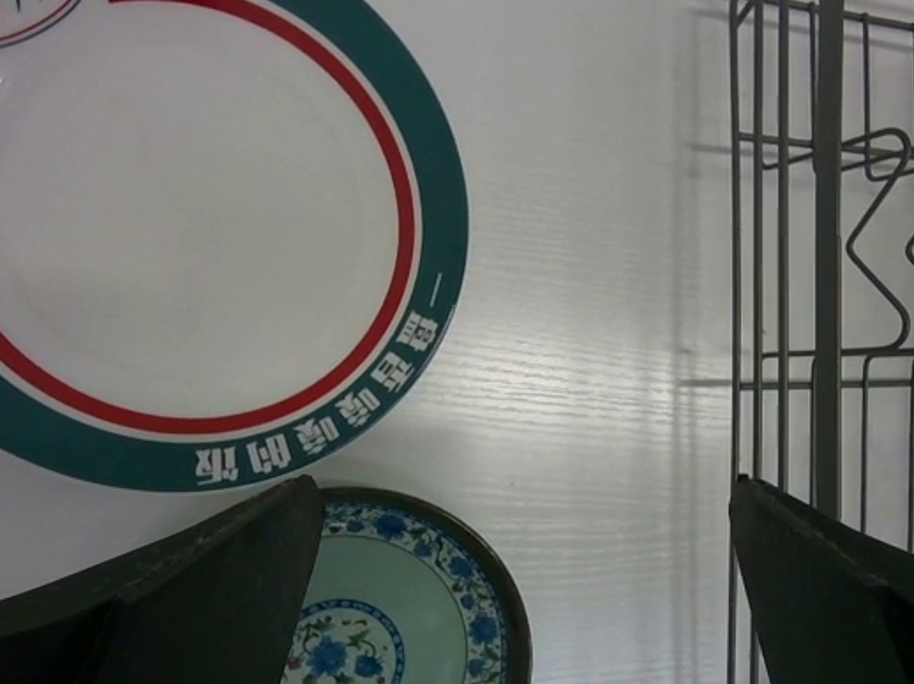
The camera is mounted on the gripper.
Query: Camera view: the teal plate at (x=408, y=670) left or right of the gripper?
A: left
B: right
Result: A
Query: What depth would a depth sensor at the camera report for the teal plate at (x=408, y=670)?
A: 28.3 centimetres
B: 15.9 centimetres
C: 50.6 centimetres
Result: A
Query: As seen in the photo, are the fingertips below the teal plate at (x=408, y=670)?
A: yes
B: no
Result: B
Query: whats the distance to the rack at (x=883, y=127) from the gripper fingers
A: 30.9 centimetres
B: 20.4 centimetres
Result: A
